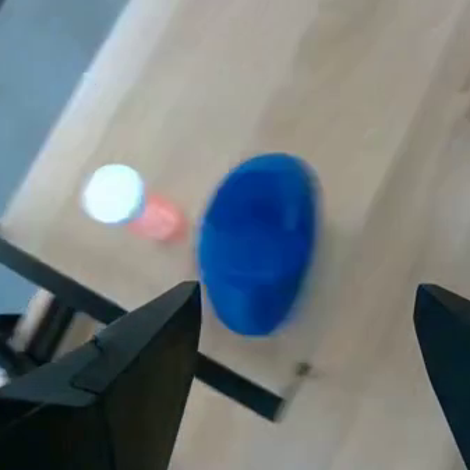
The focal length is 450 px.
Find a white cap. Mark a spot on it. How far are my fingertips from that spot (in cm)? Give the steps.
Where the fingertips would meet: at (318, 305), depth ≈ 11.0 cm
White cap: at (113, 188), depth ≈ 19.5 cm
Forward = object depth - fingertip depth = 19.5 - 11.0 = 8.5 cm
Right of the fingertips ≈ -8.0 cm
Down from the fingertips ≈ -3.5 cm
Straight-line distance = √(forward² + right² + down²) = √(8.5² + (-8.0)² + (-3.5)²) = 12.2 cm
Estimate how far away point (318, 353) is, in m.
0.371
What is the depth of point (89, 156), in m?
0.269
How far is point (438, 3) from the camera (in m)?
0.418
